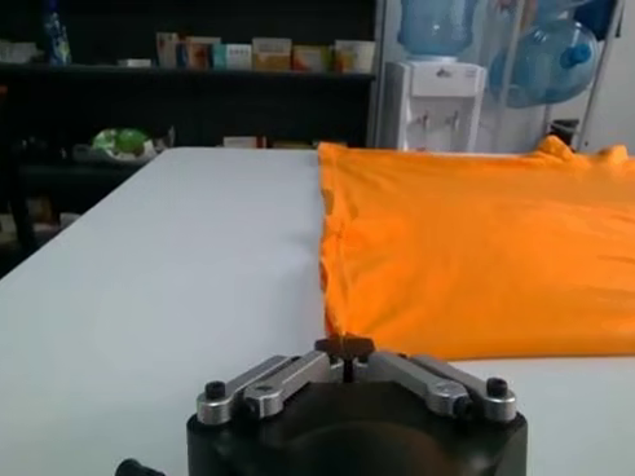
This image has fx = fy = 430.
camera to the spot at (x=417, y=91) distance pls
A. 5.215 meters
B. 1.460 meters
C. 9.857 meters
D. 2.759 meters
B.
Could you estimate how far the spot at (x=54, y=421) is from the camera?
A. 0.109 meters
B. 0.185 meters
B.
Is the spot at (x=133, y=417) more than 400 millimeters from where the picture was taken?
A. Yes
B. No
B.
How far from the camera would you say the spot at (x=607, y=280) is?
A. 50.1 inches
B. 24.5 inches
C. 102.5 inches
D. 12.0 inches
D.
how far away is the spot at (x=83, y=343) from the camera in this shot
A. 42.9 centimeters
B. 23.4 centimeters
B.
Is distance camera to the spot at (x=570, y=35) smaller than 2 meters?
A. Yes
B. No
A.
